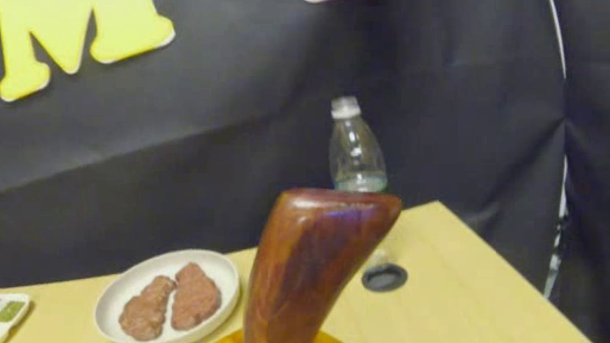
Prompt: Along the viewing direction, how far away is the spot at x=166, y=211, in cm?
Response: approx. 64.1 centimeters

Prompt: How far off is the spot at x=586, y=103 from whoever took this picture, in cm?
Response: approx. 59.0 centimeters

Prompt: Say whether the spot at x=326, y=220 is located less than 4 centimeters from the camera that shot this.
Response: no

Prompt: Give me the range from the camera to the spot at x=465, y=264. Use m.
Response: approx. 0.426 meters

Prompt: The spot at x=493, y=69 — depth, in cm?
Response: approx. 63.2 centimeters

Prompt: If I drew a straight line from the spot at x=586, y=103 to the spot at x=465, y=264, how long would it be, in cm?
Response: approx. 49.2 centimeters

